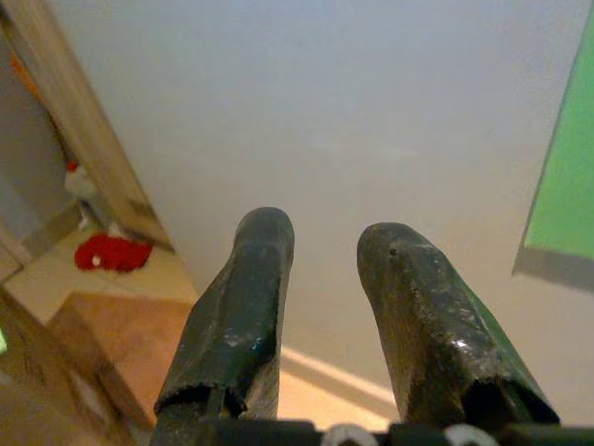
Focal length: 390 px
> Depth-wise, the spot at x=506, y=229 or the spot at x=549, y=112: which comes first?
The spot at x=549, y=112.
> Looking at this photo, what's the depth of the spot at x=54, y=97 in mm?
862 mm.
> How far does the spot at x=323, y=28 lie from the point of view of this shot in mm?
324 mm.
> Quick one: depth of the spot at x=259, y=222 in mm?
87 mm.
> I'd like the distance from the camera to the spot at x=99, y=348. Use mm.
1031 mm.
> What's the distance from my viewpoint to the spot at x=400, y=289 in mm?
72 mm.
> Find the distance between the spot at x=506, y=229 and the spot at x=323, y=28. Use mm.
235 mm.
